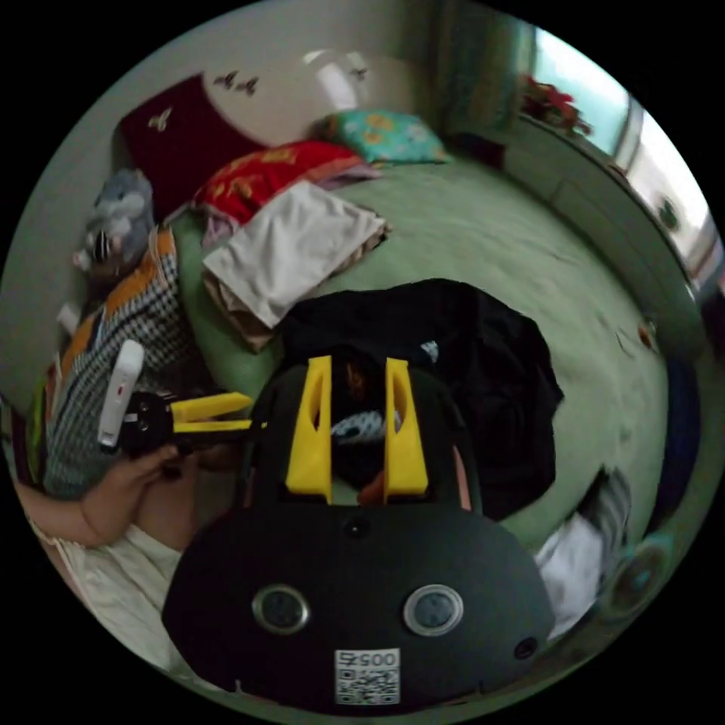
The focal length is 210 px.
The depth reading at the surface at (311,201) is 39.4 cm.
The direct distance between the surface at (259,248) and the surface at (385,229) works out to 27.3 cm.
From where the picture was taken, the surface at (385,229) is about 41.3 cm away.
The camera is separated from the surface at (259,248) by 36.2 cm.
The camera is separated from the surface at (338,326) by 36.6 cm.
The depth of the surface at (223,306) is 36.5 cm.
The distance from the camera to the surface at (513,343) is 35.2 cm.
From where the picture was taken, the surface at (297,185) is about 38.8 cm away.
